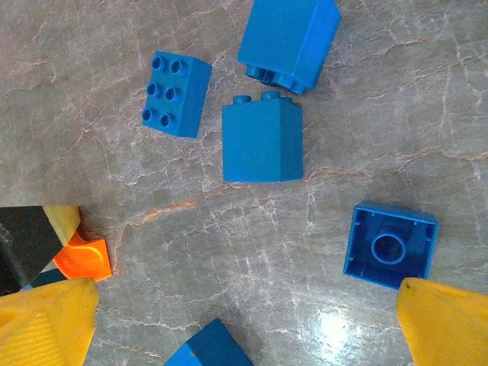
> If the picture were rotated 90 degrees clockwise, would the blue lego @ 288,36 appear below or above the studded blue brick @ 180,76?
below
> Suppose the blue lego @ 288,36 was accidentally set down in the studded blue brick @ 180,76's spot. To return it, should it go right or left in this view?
right
